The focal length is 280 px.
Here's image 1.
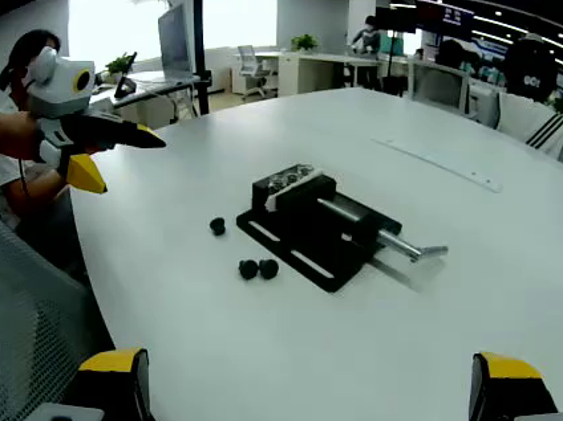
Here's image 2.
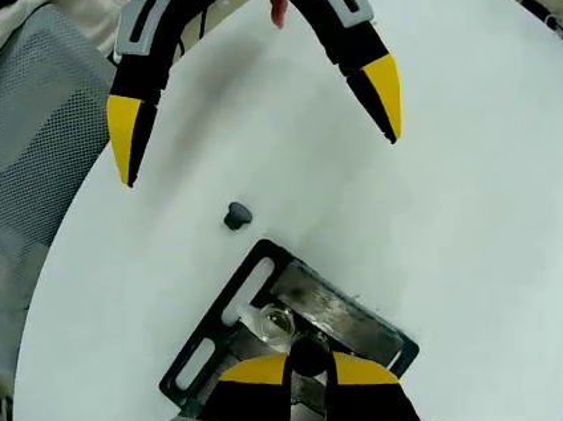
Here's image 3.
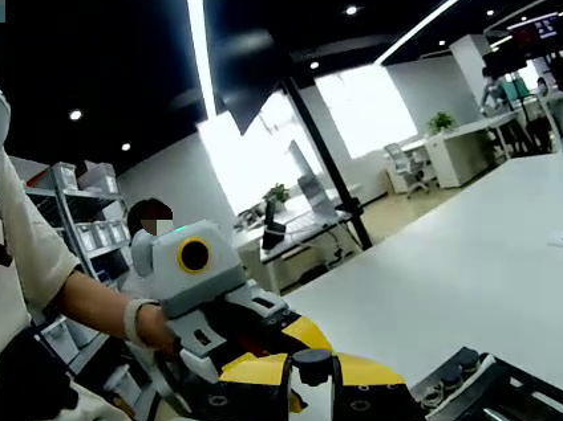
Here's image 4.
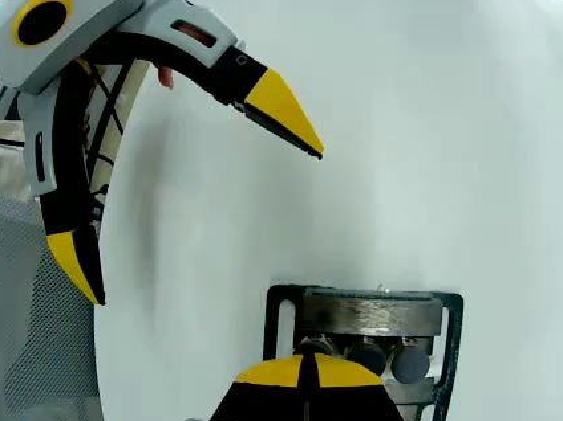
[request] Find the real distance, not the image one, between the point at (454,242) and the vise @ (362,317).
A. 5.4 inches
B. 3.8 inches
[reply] B
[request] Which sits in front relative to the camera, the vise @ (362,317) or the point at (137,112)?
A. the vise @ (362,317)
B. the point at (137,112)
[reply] A
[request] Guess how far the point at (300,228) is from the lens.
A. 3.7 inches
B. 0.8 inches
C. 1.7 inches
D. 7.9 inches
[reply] D
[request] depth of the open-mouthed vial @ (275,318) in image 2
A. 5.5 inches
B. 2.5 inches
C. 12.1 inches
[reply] A
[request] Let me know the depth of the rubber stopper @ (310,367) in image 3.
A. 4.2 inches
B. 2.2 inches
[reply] A
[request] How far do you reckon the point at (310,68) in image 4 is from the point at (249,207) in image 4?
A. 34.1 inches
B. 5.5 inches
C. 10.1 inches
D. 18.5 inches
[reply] B
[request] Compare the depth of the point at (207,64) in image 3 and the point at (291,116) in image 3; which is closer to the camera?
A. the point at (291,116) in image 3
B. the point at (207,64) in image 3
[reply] B
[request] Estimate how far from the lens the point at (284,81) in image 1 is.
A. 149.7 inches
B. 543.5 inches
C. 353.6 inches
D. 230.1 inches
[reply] A
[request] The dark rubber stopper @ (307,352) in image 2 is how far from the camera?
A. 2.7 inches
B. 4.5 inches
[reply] B
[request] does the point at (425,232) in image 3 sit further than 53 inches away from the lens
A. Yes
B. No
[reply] B
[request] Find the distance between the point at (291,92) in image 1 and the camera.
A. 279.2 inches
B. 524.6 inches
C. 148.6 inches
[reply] C
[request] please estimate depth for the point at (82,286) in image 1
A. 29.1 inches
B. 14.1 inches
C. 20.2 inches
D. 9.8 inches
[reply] D
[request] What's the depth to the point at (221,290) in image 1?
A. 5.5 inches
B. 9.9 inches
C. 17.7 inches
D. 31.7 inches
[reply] B
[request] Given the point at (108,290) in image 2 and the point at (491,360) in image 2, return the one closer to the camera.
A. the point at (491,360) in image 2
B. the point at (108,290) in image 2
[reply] A
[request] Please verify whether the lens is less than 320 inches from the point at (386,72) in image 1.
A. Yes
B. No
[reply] A
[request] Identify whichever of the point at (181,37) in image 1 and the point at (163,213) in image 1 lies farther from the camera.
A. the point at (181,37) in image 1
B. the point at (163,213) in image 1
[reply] A
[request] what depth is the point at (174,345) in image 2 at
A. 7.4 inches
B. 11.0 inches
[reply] A
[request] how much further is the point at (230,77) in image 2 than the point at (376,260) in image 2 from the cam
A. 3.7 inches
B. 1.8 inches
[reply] B
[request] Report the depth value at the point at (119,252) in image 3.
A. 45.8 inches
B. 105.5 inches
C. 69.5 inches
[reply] B
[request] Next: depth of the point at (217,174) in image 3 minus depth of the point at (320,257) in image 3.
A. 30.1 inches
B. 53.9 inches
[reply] B
